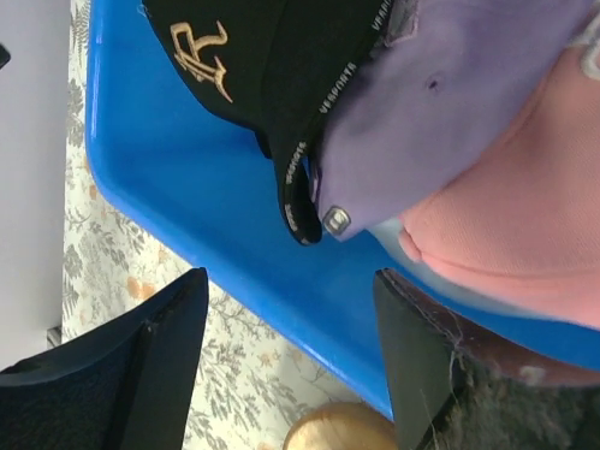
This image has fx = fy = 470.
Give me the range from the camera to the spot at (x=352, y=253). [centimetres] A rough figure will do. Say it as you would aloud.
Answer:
Twenty-six centimetres.
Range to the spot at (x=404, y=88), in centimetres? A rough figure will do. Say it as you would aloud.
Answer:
Seventeen centimetres.
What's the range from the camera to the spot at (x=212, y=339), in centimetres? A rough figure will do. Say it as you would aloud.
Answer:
Forty-eight centimetres.
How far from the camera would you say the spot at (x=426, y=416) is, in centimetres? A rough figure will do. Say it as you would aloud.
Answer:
Nine centimetres.
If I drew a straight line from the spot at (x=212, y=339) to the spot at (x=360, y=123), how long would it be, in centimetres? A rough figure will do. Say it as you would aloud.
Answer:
Thirty-six centimetres.
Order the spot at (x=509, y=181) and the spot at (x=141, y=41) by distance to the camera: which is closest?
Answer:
The spot at (x=509, y=181).
